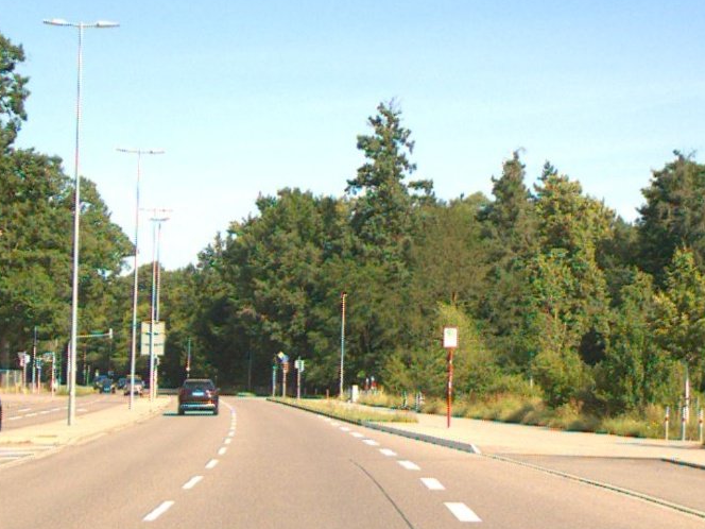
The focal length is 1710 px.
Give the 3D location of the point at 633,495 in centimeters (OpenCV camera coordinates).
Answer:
(384, 301, 2325)

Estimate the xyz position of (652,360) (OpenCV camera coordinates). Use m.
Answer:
(10.70, 3.26, 60.96)

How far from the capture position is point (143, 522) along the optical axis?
59.7 feet

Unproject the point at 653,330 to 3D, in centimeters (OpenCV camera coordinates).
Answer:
(983, 206, 5581)

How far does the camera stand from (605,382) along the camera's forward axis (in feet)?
202

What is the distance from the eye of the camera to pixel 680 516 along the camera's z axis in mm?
19426

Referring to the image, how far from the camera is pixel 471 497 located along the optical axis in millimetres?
22212

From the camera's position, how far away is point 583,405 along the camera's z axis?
6345 centimetres

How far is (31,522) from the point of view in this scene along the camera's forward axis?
18.4 meters

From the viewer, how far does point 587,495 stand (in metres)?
23.1

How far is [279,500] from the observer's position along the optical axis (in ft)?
70.0

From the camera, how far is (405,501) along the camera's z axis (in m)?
21.1
